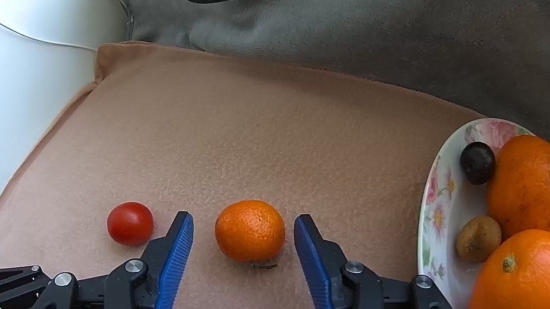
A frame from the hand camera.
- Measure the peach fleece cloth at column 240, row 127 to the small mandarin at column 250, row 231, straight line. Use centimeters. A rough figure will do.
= 10
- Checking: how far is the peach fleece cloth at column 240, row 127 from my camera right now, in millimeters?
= 195
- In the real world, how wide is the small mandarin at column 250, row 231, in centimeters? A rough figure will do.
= 4
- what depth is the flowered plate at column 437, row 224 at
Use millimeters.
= 93
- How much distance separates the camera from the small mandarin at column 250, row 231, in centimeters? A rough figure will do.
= 11
